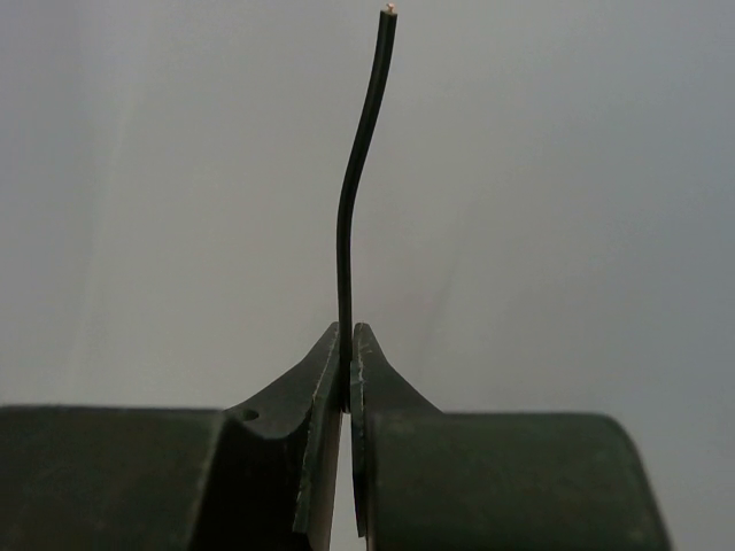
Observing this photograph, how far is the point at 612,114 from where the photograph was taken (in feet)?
0.609

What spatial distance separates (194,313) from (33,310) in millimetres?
238

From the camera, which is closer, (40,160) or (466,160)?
(466,160)

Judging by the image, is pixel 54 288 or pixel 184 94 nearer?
pixel 184 94

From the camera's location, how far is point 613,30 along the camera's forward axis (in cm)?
17.7

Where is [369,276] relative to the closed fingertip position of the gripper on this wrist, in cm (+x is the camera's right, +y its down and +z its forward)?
(0.7, -2.0, 9.9)

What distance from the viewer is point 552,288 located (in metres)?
0.213

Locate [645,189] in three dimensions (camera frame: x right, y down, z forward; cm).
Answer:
(11.8, -3.9, 19.0)

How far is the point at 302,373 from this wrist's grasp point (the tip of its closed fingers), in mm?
52

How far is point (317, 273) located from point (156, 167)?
141mm

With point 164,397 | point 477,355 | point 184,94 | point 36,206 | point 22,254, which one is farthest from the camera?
point 22,254

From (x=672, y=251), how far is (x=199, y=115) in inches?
10.44

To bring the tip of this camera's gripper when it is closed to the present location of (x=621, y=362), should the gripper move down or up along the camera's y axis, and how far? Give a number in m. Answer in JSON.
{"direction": "down", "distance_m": 0.021}

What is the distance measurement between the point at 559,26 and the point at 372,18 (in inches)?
3.36

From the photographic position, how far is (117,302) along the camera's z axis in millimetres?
361

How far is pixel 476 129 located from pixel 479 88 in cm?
1.7

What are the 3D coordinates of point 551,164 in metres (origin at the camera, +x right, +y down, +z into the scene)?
(0.082, -0.052, 0.199)

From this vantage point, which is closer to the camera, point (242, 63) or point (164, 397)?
point (242, 63)

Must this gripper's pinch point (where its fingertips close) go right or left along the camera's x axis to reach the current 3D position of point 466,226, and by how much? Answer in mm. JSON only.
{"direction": "right", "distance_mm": 55}

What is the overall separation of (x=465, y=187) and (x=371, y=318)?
8.8 centimetres

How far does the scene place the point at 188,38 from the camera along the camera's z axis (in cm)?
26.6

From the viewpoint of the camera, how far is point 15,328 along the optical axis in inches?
18.33

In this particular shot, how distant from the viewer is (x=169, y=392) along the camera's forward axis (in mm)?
353

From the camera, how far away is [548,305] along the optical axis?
0.216 meters

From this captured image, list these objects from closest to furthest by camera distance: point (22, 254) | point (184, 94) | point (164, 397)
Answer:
point (184, 94) < point (164, 397) < point (22, 254)

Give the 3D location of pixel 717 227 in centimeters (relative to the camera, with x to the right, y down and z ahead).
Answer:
(14.4, -2.3, 18.3)

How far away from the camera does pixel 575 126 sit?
0.191 metres
